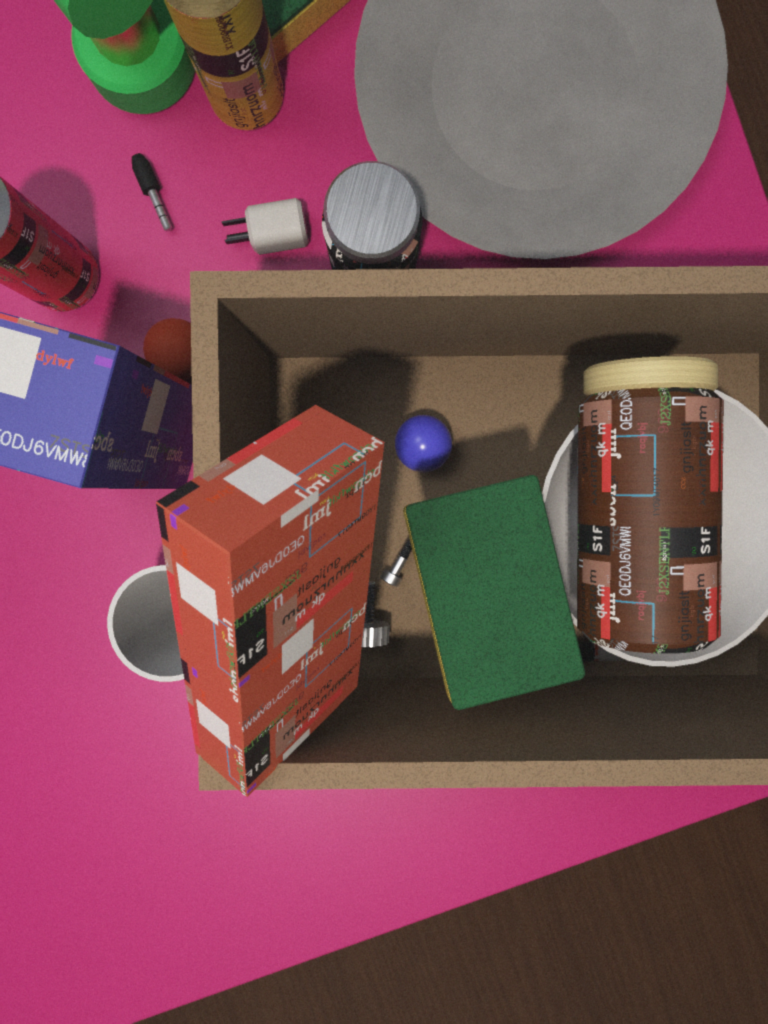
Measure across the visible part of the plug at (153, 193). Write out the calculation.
Actual span ≈ 5.6 cm
Edges: (136, 154), (169, 230)
Span in the image = √((169 - 136)² + (230 - 154)²) = 83 px
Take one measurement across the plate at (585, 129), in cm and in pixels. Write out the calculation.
Actual span ≈ 24.3 cm
Edges: (364, 129), (717, 129)
Span in the image = 717 - 364 = 353 px
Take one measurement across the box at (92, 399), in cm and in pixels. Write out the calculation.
Actual span ≈ 6.9 cm
Edges: (69, 484), (108, 343)
Span in the image = √((108 - 69)² + (484 - 343)²) = 146 px
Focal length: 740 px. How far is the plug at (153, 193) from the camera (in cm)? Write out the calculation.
Depth = focal length · actual span / span in the image = 740 · 5.6 / 83 = 49.9 cm
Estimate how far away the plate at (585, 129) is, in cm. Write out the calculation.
Depth = focal length · actual span / span in the image = 740 · 24.3 / 353 = 50.9 cm
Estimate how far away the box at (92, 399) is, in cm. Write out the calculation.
Depth = focal length · actual span / span in the image = 740 · 6.9 / 146 = 35.0 cm
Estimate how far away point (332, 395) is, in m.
0.53
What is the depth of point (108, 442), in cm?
37.0
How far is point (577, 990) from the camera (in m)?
1.39
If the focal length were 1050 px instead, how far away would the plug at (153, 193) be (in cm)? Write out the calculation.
Depth = focal length · actual span / span in the image = 1050 · 5.6 / 83 = 70.8 cm
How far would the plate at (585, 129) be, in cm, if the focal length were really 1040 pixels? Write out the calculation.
Depth = focal length · actual span / span in the image = 1040 · 24.3 / 353 = 71.6 cm
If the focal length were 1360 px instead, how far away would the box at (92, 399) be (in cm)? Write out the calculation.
Depth = focal length · actual span / span in the image = 1360 · 6.9 / 146 = 64.3 cm
